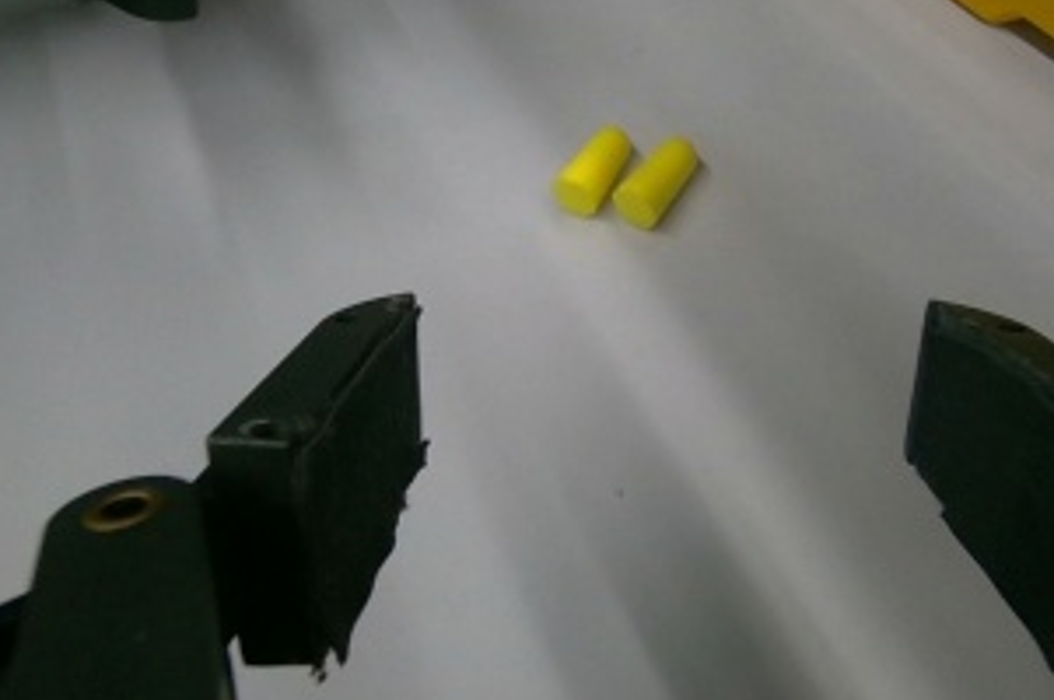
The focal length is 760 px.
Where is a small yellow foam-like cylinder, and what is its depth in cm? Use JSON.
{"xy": [590, 173], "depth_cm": 18.7}
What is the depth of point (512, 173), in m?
0.206
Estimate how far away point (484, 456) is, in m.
0.163
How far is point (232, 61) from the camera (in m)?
0.252
